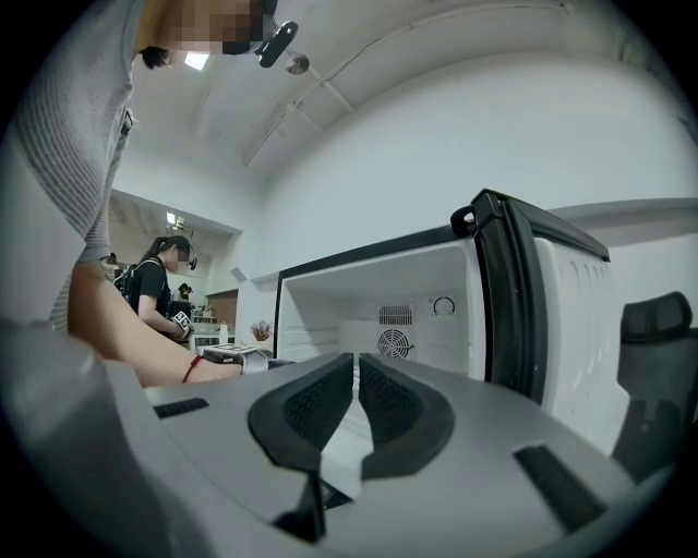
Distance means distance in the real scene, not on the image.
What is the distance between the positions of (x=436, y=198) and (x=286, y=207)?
151.8 cm

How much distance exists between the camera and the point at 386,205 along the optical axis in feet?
2.89

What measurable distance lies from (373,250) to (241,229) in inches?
95.41

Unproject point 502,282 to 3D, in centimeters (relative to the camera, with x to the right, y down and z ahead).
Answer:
(11.5, 0.7, 10.3)

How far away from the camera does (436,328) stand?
33.7cm

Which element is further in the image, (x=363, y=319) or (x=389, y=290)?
(x=363, y=319)

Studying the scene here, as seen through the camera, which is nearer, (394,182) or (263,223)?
(394,182)

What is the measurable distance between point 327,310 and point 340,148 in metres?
1.48

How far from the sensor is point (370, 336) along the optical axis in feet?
1.44

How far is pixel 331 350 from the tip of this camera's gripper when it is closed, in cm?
39.3

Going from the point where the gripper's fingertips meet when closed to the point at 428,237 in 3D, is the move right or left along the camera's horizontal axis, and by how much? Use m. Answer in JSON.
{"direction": "right", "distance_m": 0.095}

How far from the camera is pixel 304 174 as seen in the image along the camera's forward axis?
5.155 feet

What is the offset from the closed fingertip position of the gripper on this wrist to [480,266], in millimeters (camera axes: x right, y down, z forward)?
(132, -61, 34)

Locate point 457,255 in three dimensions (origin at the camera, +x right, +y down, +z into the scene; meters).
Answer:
(0.124, -0.022, 0.179)

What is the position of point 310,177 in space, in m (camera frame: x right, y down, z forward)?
(-0.443, -0.976, 1.487)

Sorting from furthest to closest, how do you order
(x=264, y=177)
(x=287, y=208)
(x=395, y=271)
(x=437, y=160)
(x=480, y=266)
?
1. (x=264, y=177)
2. (x=287, y=208)
3. (x=437, y=160)
4. (x=395, y=271)
5. (x=480, y=266)

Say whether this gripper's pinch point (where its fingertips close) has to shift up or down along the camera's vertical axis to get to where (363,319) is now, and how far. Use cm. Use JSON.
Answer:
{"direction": "down", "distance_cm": 7.9}

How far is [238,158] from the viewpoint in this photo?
1.94 metres

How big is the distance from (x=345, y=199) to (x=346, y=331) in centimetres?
92.0

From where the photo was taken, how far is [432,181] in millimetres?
740

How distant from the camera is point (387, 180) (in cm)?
90.6

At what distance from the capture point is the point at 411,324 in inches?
14.77

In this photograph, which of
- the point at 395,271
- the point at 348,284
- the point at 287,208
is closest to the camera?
the point at 395,271

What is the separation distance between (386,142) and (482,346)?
1.31m

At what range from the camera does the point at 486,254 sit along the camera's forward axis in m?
0.12

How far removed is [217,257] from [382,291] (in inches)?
194.08

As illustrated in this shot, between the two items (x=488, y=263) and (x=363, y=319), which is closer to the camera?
(x=488, y=263)
